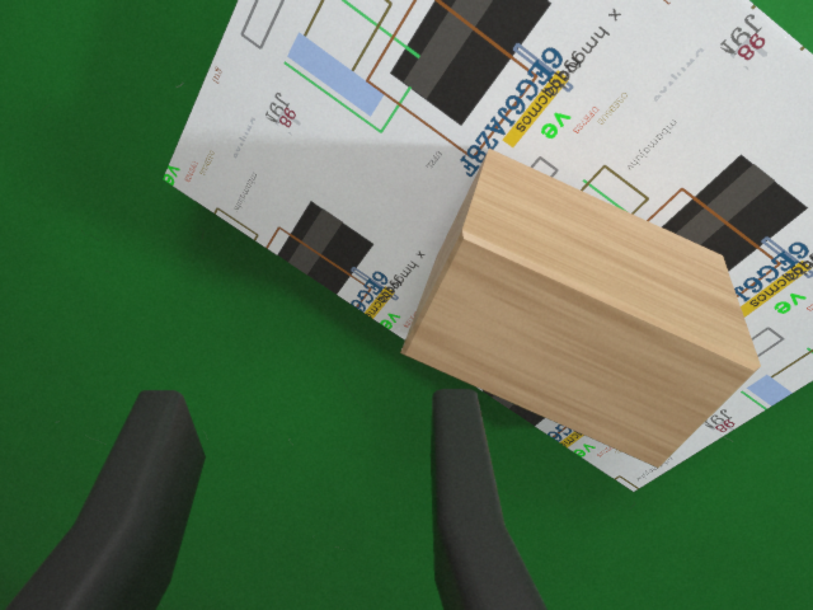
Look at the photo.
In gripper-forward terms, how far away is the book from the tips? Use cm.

12.7 cm.

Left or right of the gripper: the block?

Right.

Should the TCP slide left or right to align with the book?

Right.

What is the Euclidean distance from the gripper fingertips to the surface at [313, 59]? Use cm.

14.6 cm.

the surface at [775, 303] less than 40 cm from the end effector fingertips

Yes.

